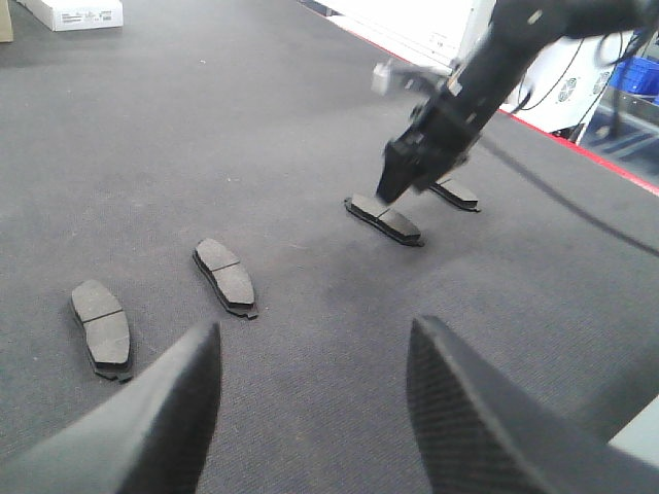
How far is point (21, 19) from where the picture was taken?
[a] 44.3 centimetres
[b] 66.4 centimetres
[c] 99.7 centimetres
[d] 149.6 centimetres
[c] 99.7 centimetres
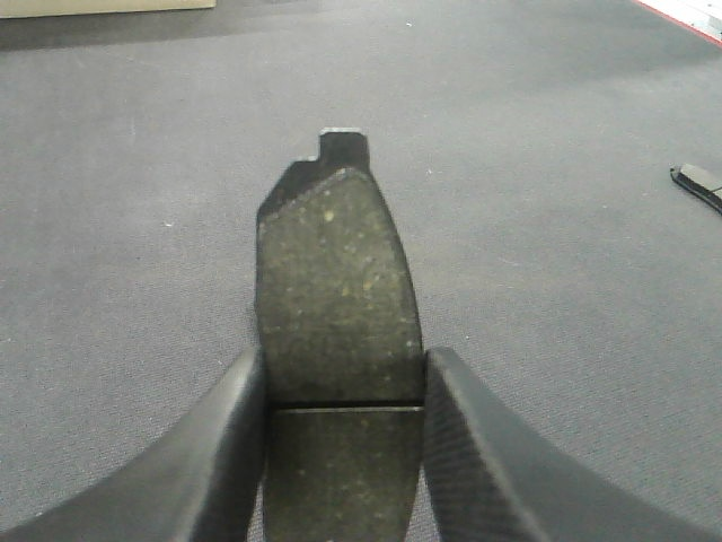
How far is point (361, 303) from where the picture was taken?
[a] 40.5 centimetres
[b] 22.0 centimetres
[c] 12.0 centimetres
[c] 12.0 centimetres
